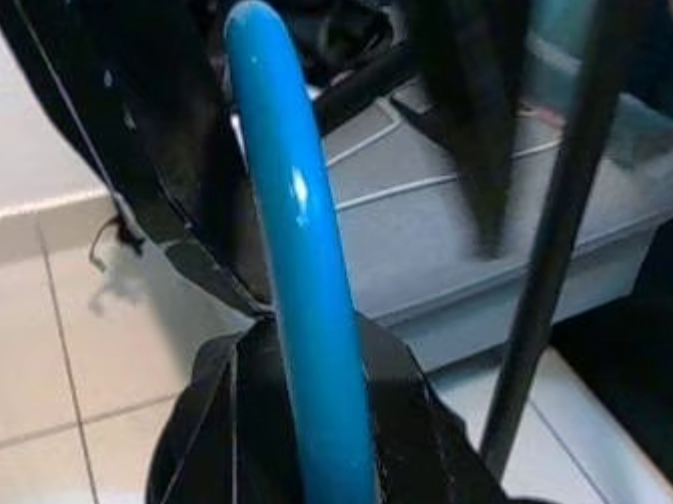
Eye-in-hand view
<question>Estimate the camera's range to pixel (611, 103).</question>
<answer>37.0 centimetres</answer>
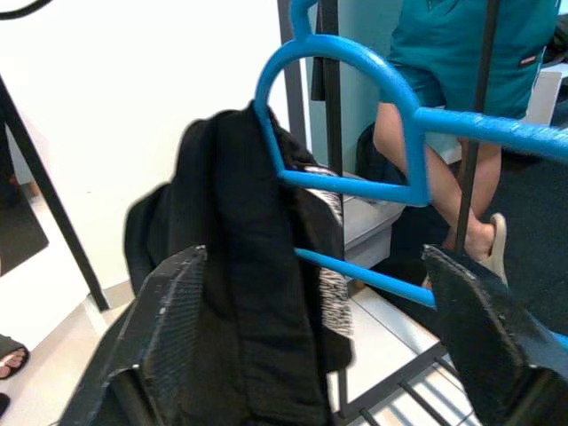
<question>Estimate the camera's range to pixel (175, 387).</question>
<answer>7.9 centimetres</answer>
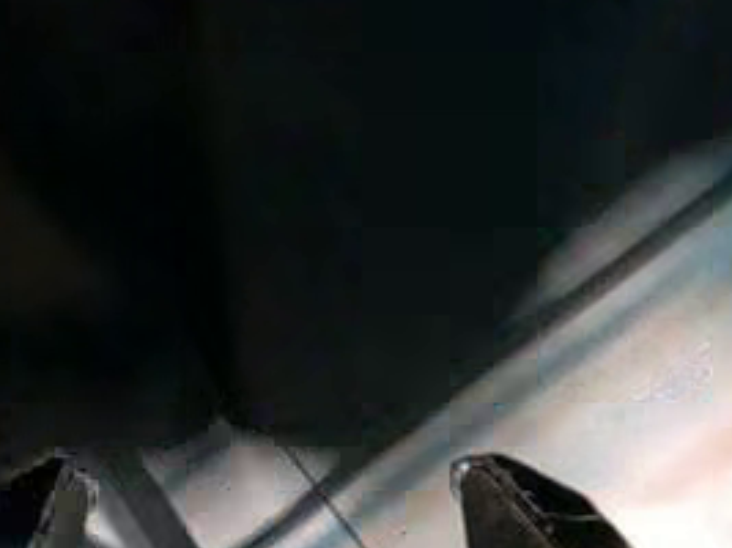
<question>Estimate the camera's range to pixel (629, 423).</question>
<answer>81.7 centimetres</answer>
